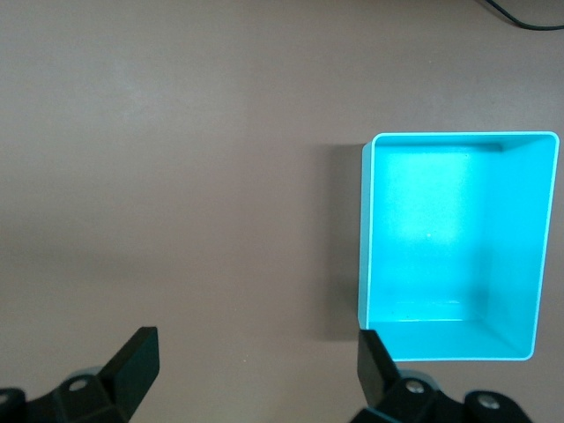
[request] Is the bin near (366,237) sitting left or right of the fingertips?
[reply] right
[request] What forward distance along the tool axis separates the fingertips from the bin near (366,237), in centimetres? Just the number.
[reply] 32.9
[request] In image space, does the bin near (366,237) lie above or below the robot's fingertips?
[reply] above
